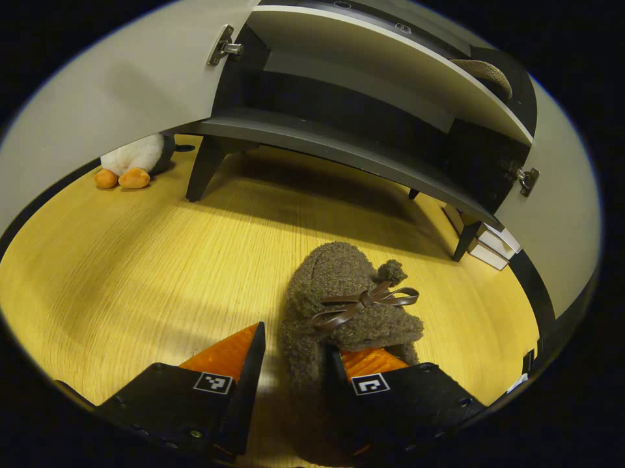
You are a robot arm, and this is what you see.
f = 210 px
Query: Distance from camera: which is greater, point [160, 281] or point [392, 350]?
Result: Given point [160, 281] and point [392, 350], the farther one from the lens is point [160, 281].
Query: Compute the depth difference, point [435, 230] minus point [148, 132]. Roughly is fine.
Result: The extra depth of point [435, 230] over point [148, 132] is 330 millimetres.
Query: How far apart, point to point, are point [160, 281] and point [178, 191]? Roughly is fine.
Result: The distance separating point [160, 281] and point [178, 191] is roughly 178 millimetres.
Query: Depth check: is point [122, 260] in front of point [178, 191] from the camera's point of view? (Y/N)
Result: Y.
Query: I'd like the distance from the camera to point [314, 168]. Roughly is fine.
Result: The photo places point [314, 168] at a depth of 477 millimetres.
